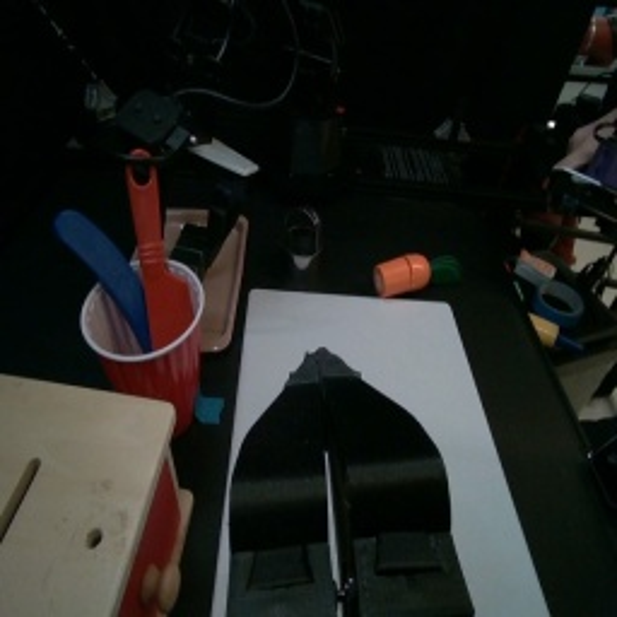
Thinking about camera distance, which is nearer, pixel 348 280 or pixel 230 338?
pixel 230 338

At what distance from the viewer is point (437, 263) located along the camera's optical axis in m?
0.515

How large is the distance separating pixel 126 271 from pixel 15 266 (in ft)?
0.975

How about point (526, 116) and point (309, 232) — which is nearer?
point (309, 232)

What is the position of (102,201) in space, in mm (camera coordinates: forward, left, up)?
(610, 342, 141)

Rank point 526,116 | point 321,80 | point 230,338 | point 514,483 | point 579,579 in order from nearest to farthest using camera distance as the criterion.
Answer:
point 579,579 → point 514,483 → point 230,338 → point 321,80 → point 526,116

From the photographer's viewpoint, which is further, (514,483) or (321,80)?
(321,80)

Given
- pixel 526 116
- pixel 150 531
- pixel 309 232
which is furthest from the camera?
pixel 526 116

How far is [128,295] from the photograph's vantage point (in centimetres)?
33.4

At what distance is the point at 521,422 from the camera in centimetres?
40.6

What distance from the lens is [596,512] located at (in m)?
0.354

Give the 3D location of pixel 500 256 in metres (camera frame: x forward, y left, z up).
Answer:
(0.581, -0.301, 0.069)

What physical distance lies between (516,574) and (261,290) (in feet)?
1.165

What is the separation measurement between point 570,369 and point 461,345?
423 mm

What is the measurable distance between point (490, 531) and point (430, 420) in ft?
0.312

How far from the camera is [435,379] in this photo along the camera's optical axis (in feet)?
1.405

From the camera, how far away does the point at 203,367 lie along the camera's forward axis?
16.59 inches

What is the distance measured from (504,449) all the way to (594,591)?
0.108m

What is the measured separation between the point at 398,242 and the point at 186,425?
380 millimetres

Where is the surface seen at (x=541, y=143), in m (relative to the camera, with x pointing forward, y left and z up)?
(0.743, -0.469, 0.260)

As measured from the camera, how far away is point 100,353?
0.289 meters

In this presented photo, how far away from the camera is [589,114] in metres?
0.664

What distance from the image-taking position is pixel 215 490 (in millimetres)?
343
